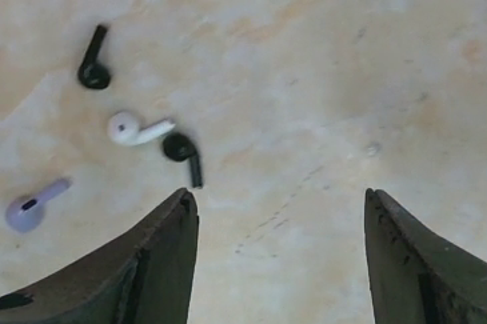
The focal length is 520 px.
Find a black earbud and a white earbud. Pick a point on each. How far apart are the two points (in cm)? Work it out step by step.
Black earbud: at (179, 148), depth: about 27.1 cm
White earbud: at (126, 128), depth: about 26.4 cm
Offset in the image plane: about 2.8 cm
Depth offset = 27.1 - 26.4 = 0.7 cm
Distance = sqrt(offset in the image plane^2 + depth offset^2) = sqrt(2.8^2 + 0.7^2) = 2.9 cm
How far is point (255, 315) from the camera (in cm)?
29.6
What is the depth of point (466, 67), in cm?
31.3
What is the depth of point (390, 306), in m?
0.11
